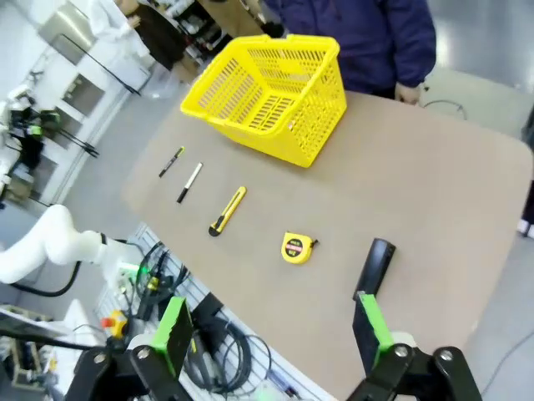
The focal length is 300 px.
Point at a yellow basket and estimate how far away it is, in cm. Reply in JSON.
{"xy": [271, 93], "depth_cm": 84.0}
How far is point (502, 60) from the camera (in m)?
1.382
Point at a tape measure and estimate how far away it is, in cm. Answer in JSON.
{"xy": [297, 246], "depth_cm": 59.1}
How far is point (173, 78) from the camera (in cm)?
302.9
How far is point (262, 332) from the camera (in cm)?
57.3
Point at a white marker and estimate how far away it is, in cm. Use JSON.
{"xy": [197, 170], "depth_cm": 87.9}
